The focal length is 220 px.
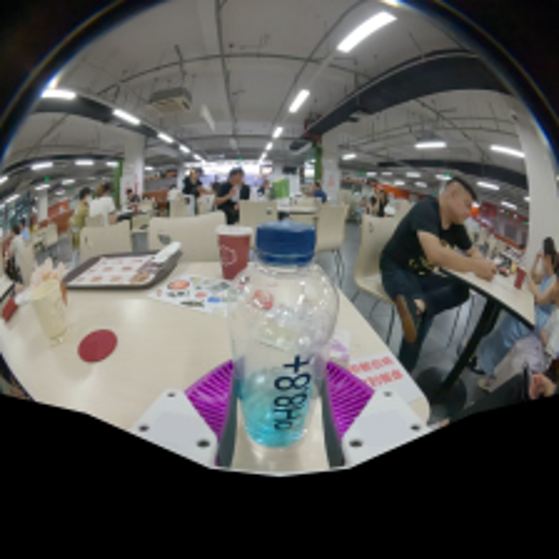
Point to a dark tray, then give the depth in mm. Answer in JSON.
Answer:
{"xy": [118, 270], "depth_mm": 539}

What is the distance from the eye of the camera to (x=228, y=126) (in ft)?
17.543

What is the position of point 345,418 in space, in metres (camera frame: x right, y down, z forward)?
(0.027, 0.059, 0.075)

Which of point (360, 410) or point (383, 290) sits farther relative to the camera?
point (383, 290)

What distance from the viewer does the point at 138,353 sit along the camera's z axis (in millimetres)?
270

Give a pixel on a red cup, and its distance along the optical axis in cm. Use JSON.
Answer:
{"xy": [235, 253], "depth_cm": 50.1}

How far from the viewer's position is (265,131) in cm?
607.3

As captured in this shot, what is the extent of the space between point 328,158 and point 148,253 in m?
6.803

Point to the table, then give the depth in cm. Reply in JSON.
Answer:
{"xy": [150, 350], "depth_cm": 28.1}

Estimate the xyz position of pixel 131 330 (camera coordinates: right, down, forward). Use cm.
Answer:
(-26.8, 9.4, 31.4)

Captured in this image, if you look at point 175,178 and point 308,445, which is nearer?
point 308,445

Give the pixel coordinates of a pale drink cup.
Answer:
[48, 305]

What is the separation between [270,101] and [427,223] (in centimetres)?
511.5

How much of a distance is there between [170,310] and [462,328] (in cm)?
250.9

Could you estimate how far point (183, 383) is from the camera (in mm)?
237

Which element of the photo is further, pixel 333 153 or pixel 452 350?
pixel 333 153

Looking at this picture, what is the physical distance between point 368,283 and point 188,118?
20.321 ft

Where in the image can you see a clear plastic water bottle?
[283,338]

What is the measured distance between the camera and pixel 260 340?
0.297 ft

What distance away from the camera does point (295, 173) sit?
739.8cm

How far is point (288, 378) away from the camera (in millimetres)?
97

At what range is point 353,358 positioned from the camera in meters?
0.302
